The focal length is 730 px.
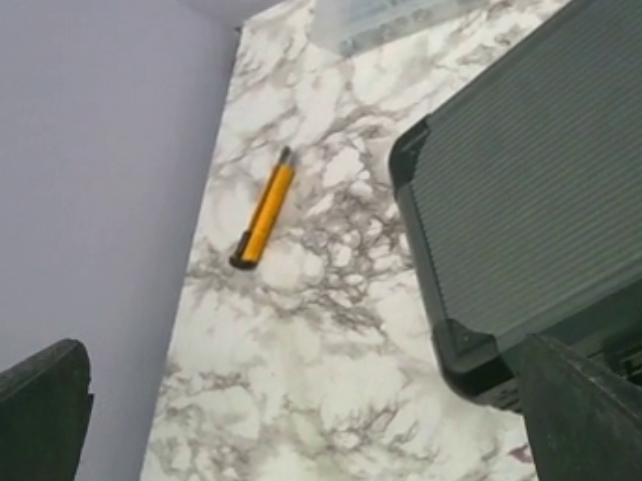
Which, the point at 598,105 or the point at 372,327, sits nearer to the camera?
the point at 598,105

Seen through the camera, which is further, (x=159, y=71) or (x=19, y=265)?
(x=159, y=71)

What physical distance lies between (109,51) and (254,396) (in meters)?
0.48

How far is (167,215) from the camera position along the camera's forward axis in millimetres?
960

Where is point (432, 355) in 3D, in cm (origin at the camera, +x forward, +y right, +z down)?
(58.6, 8.9, 9.2)

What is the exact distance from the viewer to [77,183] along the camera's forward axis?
0.89 meters

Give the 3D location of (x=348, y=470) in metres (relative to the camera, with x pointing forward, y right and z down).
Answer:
(0.617, 0.023, 0.196)

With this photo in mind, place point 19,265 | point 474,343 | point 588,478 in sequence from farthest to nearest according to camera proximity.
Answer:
point 19,265 → point 474,343 → point 588,478

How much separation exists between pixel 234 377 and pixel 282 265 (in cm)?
13.1

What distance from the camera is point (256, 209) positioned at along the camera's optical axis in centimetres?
80.8

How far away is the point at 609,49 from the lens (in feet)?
1.39

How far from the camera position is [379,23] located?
2.327 ft

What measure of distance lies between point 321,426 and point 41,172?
0.46 metres

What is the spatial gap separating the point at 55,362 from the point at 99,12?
0.89 metres

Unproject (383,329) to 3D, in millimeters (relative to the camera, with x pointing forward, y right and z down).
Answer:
(635, 54, 77)

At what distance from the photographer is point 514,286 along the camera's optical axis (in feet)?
1.39

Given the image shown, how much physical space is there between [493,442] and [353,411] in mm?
150

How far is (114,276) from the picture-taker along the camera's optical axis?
909 mm

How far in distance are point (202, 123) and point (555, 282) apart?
0.69 meters

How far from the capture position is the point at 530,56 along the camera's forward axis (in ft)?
1.54

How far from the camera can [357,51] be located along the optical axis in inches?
30.72

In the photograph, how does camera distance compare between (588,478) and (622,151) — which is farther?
(622,151)

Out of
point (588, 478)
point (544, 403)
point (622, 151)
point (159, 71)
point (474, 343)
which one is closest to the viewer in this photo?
point (588, 478)
